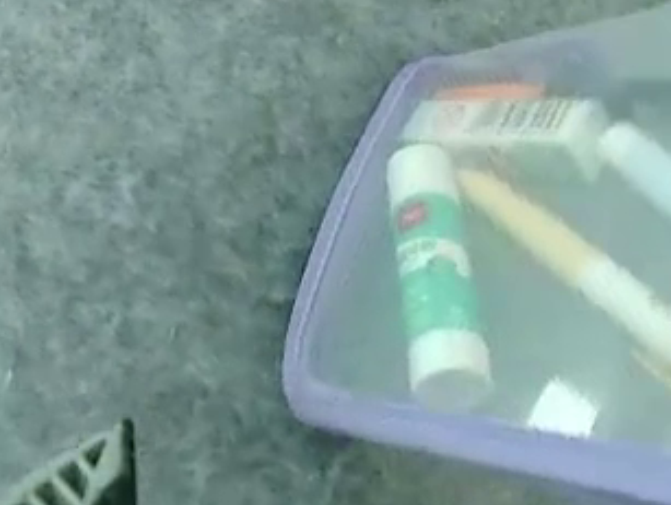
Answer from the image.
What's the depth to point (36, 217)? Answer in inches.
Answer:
10.8 in
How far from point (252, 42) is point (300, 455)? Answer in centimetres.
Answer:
12.8 cm
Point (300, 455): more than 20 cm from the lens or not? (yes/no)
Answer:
Yes
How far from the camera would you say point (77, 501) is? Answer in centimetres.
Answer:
11.1 cm
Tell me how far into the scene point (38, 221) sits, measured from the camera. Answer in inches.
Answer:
10.8 in
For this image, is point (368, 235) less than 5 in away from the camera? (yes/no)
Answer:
No
